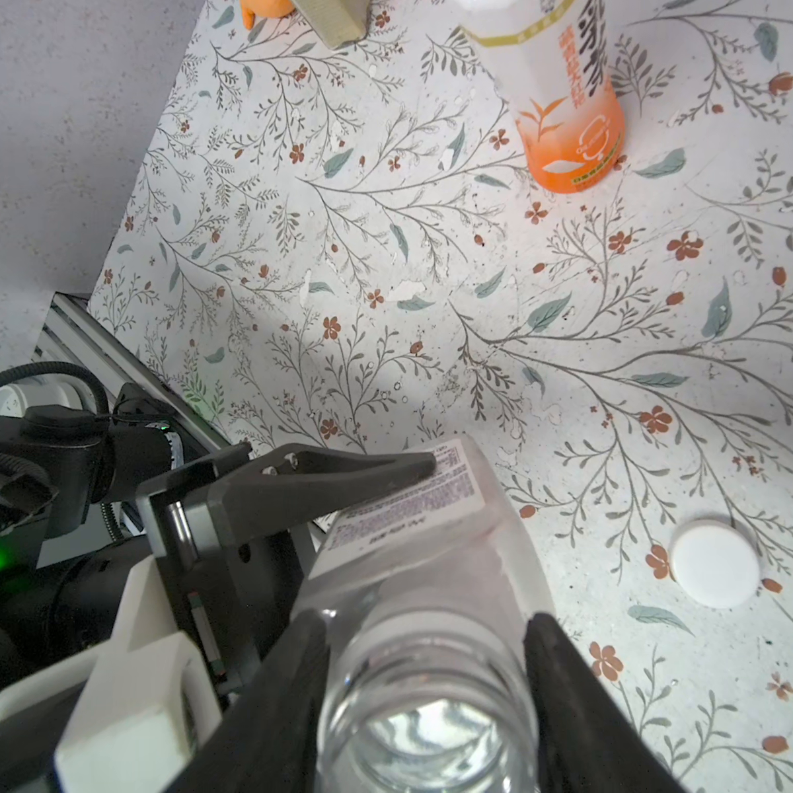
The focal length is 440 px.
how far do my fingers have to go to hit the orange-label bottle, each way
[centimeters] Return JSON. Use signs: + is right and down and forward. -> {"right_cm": 4.3, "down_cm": -12.5, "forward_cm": 15.2}
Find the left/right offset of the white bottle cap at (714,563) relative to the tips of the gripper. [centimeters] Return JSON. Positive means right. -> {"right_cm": 14.7}
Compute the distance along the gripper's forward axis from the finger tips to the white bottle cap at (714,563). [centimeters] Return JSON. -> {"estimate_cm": 10.4}
